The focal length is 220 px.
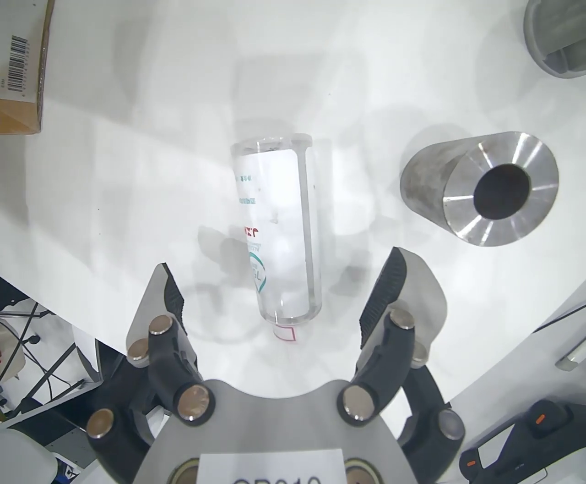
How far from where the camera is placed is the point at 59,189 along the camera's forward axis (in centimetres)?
17.3

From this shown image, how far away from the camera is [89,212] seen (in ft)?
0.57

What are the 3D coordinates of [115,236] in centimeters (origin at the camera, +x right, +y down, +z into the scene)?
(-13.0, -0.8, 17.7)

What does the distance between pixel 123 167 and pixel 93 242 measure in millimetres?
71

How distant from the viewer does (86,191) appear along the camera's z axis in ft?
0.56

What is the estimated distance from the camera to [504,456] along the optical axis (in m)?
0.78

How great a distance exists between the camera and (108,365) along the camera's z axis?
59.5 centimetres

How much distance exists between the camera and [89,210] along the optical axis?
0.17 m

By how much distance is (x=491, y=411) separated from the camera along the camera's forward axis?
0.83 m

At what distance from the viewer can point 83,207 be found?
174mm

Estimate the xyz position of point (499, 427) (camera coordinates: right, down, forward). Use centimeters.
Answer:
(93.7, 75.3, 85.2)

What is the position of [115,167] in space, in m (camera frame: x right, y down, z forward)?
(-0.119, -0.057, 0.160)

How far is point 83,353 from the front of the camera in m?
0.65
